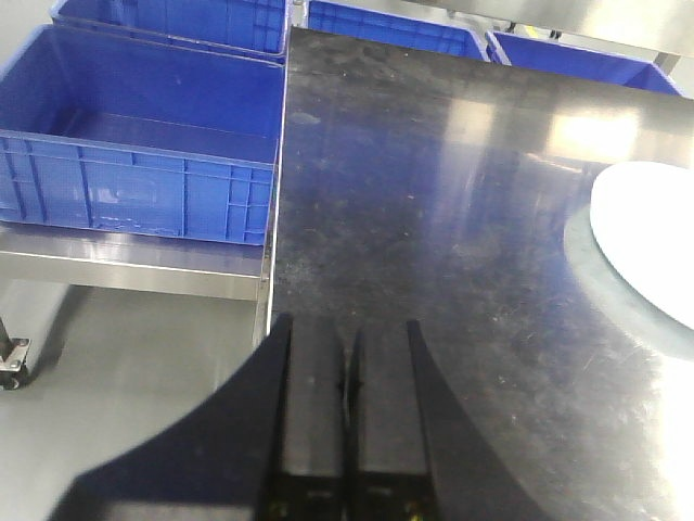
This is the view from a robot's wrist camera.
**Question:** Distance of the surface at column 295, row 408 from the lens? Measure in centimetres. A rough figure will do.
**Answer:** 9 cm

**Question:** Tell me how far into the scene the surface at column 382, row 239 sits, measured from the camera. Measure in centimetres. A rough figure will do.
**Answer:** 31 cm

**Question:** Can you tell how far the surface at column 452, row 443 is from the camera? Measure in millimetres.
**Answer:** 81 mm

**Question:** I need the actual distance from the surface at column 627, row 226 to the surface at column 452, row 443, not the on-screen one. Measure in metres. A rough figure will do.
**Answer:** 0.35 m

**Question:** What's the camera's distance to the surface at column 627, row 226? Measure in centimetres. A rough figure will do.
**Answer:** 37 cm

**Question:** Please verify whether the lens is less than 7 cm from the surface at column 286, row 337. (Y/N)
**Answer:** N

